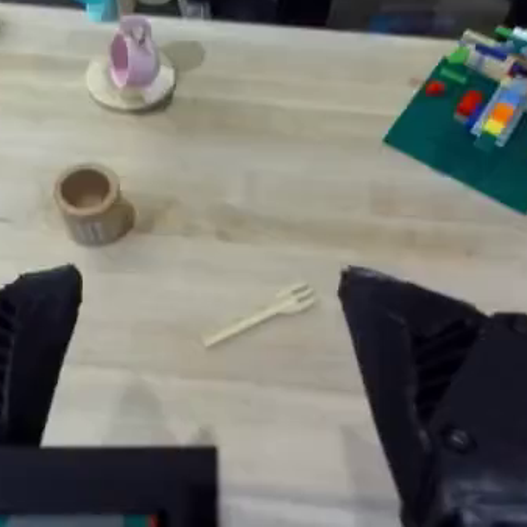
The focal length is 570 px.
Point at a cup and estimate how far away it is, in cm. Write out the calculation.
Location: (133, 45)
Edge pixels: (134, 16), (134, 86)
Span in pixels = 86 − 16 = 70 px
True span ≈ 6.6 cm
Distance = focal length × true span / span in pixels = 570 × 6.6 / 70 = 53.7 cm
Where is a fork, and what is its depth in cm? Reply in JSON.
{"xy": [297, 298], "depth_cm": 51.2}
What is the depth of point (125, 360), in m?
0.49
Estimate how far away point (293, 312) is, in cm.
50.8
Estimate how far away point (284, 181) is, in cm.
58.3
